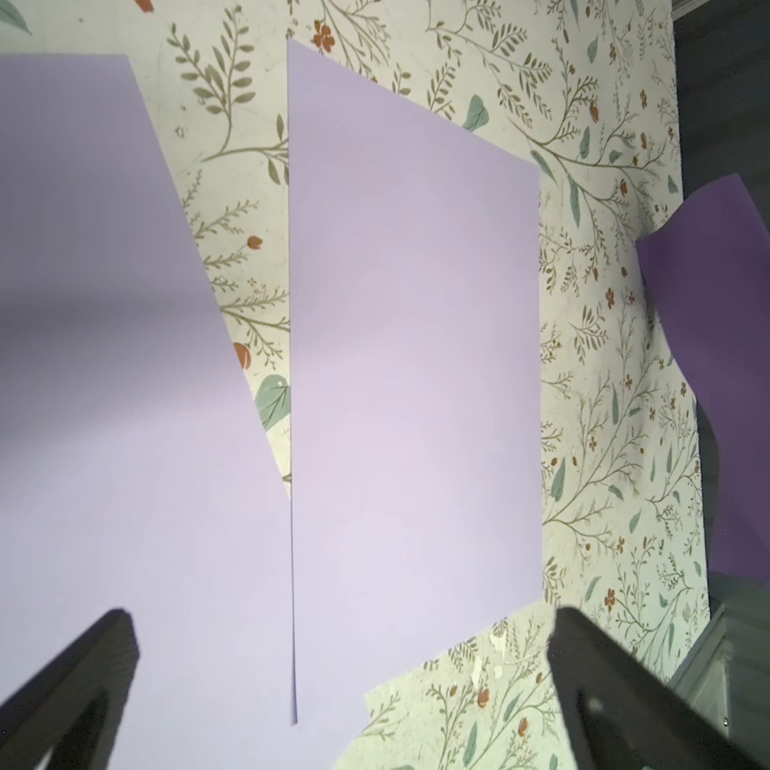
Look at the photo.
range to the darker sheet near 765,399: 323mm
the darker sheet near 765,399 left or right of hand: right
